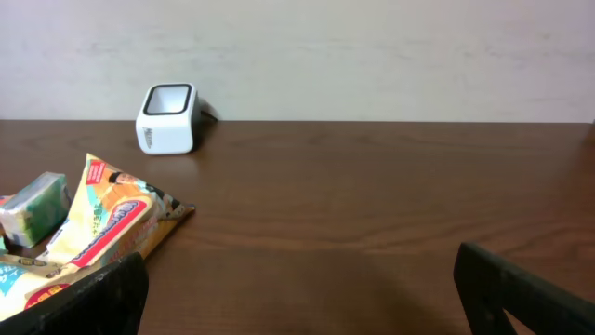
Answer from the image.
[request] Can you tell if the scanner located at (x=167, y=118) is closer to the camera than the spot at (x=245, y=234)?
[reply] no
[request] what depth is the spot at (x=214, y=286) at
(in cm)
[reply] 28.4 cm
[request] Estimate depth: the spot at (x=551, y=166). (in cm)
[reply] 45.7 cm
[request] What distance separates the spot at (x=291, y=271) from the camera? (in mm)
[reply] 297 mm
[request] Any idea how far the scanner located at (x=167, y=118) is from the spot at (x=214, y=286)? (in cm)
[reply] 29.0 cm
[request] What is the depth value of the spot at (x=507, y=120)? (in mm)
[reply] 599 mm
